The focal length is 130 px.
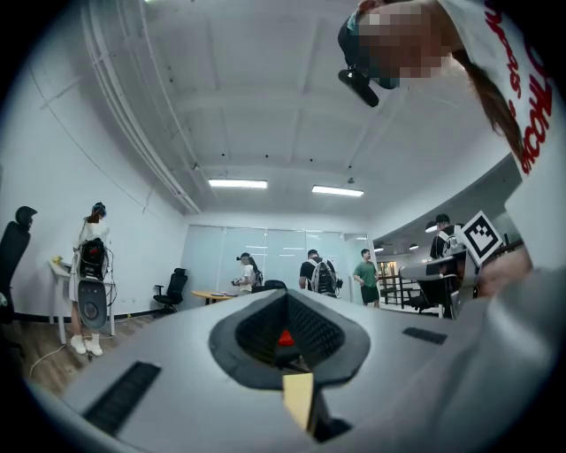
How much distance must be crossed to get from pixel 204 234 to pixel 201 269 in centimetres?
90.0

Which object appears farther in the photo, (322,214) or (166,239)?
(322,214)

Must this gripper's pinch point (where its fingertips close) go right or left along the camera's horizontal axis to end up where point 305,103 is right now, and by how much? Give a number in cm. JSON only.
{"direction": "right", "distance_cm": 35.8}

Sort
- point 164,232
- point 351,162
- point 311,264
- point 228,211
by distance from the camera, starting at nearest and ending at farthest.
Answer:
point 311,264
point 164,232
point 351,162
point 228,211

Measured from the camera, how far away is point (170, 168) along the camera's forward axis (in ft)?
7.479

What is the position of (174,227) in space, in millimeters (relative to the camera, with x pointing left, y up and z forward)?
(2735, -44, 2771)

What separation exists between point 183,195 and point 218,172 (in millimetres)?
1023

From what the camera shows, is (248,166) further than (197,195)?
No

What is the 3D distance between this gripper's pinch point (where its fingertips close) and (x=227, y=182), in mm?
2692

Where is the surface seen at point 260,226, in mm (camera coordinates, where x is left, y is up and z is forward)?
(623, 0, 3424)

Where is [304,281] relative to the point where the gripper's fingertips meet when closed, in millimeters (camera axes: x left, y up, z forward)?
(-289, -763, 1739)

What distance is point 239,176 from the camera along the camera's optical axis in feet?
10.645

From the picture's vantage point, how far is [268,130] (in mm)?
2306

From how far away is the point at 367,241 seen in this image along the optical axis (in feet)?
12.028

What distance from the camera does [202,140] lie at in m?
2.331

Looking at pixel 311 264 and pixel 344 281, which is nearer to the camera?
pixel 311 264

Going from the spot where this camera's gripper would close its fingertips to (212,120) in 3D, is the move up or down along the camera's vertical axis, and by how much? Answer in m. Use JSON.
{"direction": "up", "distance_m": 2.086}

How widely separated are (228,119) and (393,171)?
4.290 m

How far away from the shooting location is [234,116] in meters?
1.971

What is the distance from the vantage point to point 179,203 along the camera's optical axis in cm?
295.8

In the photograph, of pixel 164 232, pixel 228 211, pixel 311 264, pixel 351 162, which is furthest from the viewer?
pixel 228 211

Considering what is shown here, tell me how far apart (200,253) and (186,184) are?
1.833m

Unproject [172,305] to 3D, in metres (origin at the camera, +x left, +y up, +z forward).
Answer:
(2.615, -1.873, 2.298)

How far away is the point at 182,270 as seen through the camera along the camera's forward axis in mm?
2607

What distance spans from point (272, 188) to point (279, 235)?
4.518 feet

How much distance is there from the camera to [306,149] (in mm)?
2745

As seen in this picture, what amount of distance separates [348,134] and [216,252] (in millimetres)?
4013
